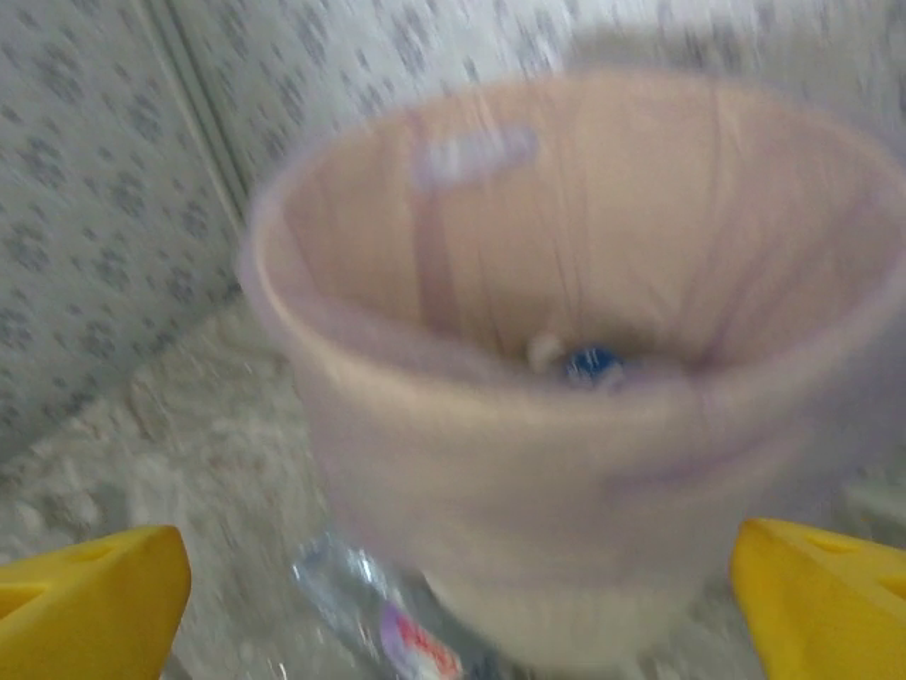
Question: Is the round cream-white bin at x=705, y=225 beyond where the jaws end up after a 100 mm advance along their pointing direction? (yes/no)
Answer: Yes

Question: Gripper needs to go left or right to reach the round cream-white bin?
Answer: Right

